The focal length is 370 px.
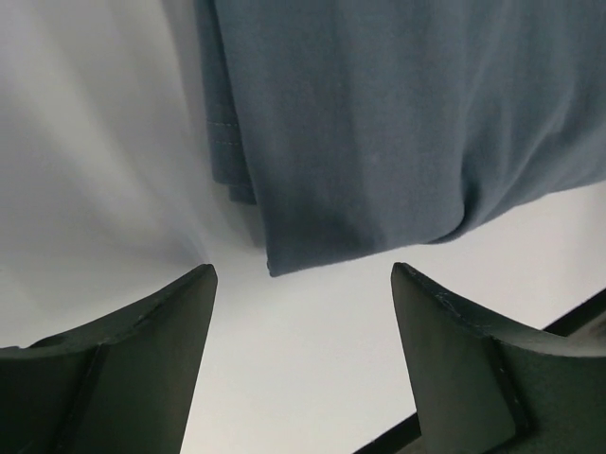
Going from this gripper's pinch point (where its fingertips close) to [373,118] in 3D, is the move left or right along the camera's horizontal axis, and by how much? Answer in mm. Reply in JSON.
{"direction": "right", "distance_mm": 26}

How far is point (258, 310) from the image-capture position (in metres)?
0.174

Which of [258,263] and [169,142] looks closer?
[169,142]

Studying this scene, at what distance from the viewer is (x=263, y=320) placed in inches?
6.98

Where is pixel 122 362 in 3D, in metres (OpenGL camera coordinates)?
(-0.037, -0.029, -0.075)

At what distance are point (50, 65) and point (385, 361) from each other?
22.4cm

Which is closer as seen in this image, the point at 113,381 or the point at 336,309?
the point at 113,381

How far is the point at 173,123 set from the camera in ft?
0.409

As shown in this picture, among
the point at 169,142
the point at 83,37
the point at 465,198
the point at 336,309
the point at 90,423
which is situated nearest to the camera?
the point at 90,423

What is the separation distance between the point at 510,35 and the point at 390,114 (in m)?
0.053

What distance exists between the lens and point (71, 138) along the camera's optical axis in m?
0.113

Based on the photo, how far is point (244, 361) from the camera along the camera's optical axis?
183 mm

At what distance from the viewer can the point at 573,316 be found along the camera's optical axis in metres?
0.330

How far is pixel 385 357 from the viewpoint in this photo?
0.763 feet

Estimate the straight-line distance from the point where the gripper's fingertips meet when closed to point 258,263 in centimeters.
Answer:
2.3

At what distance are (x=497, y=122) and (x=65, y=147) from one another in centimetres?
15.6

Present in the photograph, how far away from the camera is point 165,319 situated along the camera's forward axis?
0.098 m

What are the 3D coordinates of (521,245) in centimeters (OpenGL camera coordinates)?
(14.5, -1.4, -24.2)

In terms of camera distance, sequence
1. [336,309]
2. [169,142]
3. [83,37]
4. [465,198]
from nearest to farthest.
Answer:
1. [83,37]
2. [169,142]
3. [465,198]
4. [336,309]

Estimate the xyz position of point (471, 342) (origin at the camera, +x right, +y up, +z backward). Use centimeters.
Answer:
(3.6, -2.6, -7.9)

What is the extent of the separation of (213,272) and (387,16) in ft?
0.359

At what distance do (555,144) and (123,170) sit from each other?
18.7 cm

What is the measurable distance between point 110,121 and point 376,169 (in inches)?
3.57

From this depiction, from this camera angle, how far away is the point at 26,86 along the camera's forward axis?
10.4 cm

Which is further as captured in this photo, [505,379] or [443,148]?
[443,148]

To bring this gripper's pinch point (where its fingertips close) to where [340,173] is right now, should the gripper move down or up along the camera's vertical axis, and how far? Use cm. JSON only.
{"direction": "up", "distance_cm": 3.6}

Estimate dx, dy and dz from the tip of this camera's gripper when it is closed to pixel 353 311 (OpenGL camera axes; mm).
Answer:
(29, -30, -53)
